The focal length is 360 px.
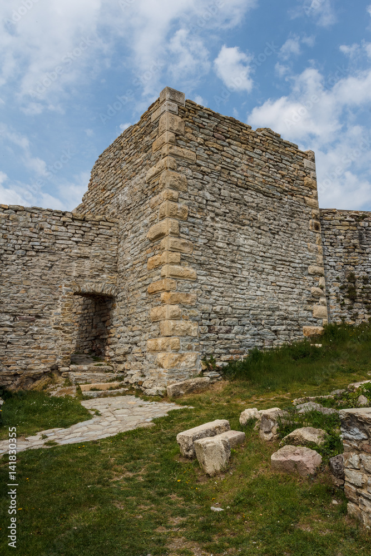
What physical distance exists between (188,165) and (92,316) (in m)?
4.97

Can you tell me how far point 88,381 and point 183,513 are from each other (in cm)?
549

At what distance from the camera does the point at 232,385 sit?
6867 millimetres

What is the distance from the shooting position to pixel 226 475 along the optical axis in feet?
10.9

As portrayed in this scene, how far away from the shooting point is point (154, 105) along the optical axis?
8352mm

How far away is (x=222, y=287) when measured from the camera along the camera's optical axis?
784cm

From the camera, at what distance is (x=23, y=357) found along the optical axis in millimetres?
7895

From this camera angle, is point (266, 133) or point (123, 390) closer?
point (123, 390)

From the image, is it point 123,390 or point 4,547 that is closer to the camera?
point 4,547

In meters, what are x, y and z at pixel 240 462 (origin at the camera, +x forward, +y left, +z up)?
(3.42, -0.53, -1.76)

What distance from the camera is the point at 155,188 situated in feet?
25.7

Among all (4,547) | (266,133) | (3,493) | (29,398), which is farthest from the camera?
(266,133)

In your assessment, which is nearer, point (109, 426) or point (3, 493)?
point (3, 493)

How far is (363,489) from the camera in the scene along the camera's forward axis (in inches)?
94.7

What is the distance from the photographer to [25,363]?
25.9 ft

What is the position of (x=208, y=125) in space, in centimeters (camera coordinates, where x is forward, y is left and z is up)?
(841, -54, 358)

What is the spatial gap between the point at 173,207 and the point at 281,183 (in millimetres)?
3746

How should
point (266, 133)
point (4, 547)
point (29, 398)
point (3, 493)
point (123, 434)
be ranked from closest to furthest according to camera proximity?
point (4, 547) → point (3, 493) → point (123, 434) → point (29, 398) → point (266, 133)

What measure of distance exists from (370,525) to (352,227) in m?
10.4

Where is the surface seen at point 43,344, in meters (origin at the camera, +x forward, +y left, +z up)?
(8.09, 3.20, -1.51)

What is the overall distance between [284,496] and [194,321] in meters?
4.52

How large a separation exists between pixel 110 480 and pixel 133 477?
22 cm

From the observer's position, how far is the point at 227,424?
13.5ft
